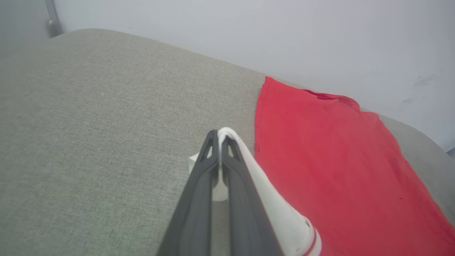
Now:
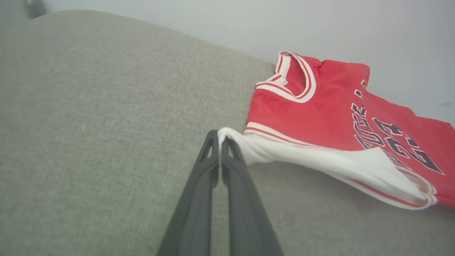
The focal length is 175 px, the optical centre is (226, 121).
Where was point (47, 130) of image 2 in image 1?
[80, 95]
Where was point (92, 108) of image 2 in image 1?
[107, 85]
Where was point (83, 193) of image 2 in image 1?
[103, 124]
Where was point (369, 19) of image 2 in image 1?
[320, 32]
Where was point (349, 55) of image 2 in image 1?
[310, 61]
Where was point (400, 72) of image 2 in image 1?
[355, 74]
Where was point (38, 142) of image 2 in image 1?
[76, 100]
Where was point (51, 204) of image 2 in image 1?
[85, 127]
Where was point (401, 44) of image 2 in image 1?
[351, 50]
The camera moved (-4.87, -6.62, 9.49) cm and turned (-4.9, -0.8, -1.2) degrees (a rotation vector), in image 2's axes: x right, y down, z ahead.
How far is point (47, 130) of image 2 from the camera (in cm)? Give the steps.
Match in image 1: (80, 95)
Lens distortion: too large to triangulate
Depth ≈ 13.3 cm
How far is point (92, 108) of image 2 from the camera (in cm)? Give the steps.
Match in image 1: (107, 85)
Lens distortion: small
Corrected for the turn = (107, 85) rotated by (4.9, 0.8, 1.2) degrees = (109, 67)
Shift in y = 67 − 108 = -41 px
Pixels from centre = 67 − 121 = -54 px
Depth = (focal length × move down − pixels from centre × move ahead) ÷ shift = (175 × (-6.62) − (-54) × 9.49) ÷ (-41) = (-1158.5 − (-512.46)) ÷ (-41) = -646.04 ÷ (-41) = 15.8 cm
